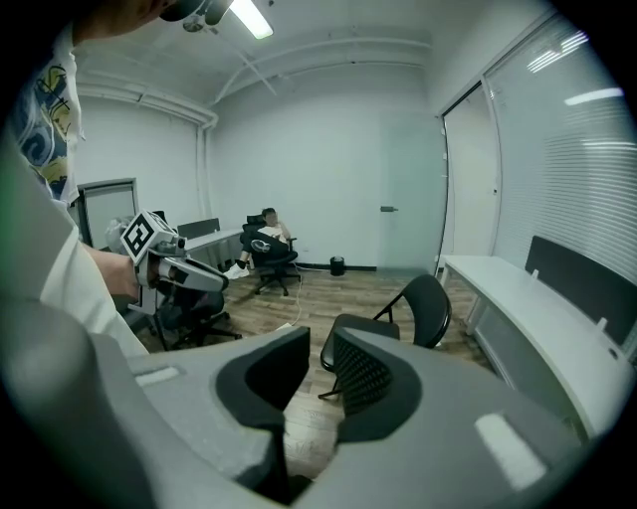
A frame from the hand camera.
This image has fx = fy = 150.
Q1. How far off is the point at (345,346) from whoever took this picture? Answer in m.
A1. 0.089

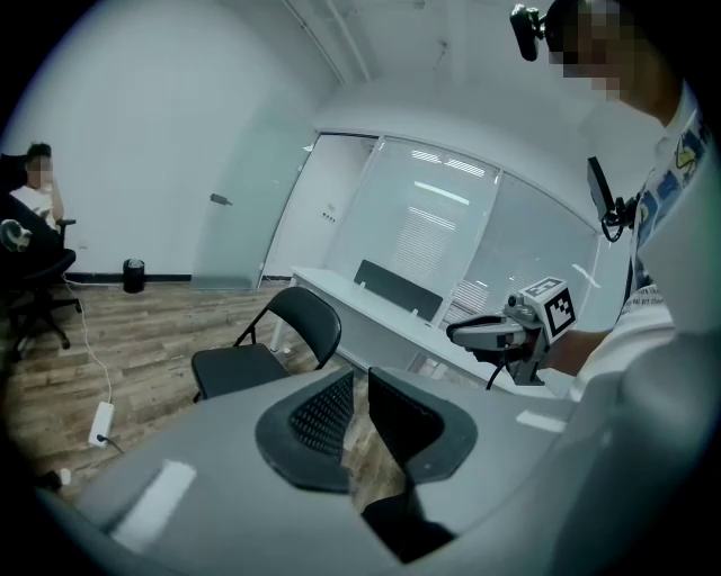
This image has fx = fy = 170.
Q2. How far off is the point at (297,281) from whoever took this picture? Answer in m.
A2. 1.205

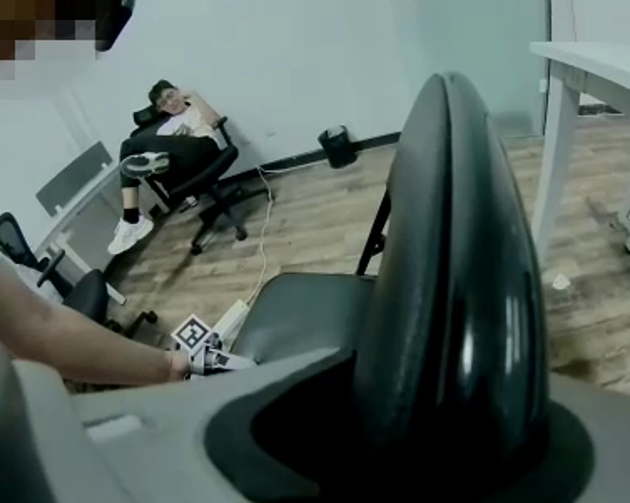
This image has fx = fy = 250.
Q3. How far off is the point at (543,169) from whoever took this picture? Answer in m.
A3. 0.428

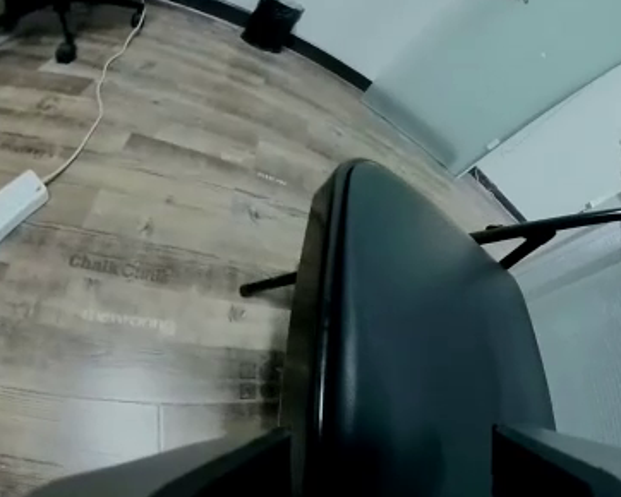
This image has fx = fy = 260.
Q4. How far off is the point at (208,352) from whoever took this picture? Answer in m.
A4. 0.466

